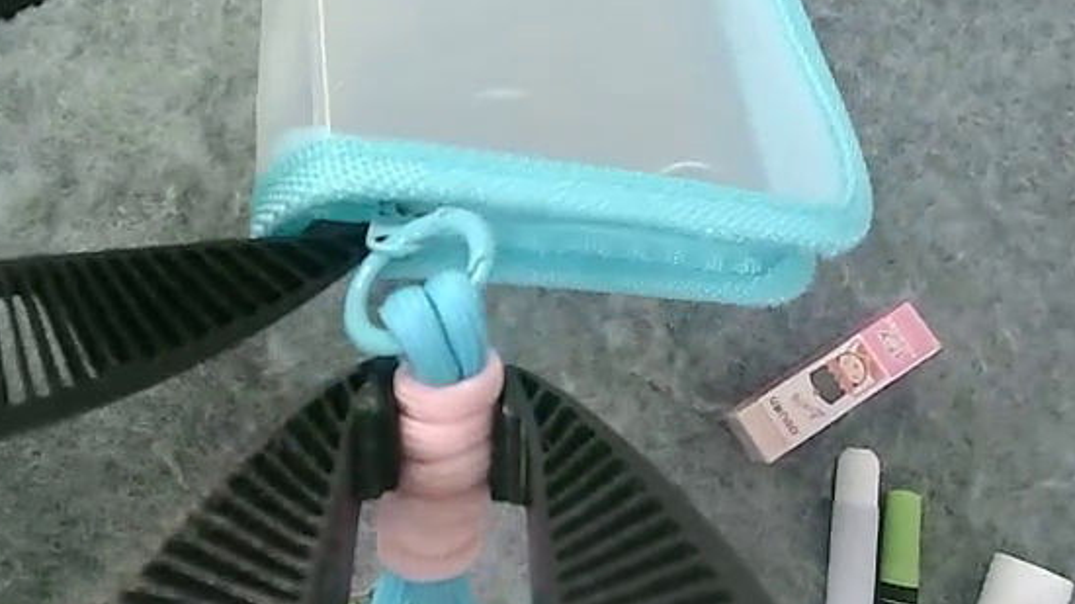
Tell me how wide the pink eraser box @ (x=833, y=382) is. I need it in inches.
0.6 in.
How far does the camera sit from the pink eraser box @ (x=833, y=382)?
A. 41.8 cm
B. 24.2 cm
B. 24.2 cm
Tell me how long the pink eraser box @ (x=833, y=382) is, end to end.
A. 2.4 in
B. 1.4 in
A. 2.4 in
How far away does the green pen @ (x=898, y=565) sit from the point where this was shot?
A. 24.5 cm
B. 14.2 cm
A. 24.5 cm
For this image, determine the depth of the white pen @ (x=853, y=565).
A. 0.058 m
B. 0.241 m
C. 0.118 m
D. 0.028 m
B. 0.241 m
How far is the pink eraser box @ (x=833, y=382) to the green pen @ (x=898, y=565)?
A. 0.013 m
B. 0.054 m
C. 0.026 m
B. 0.054 m
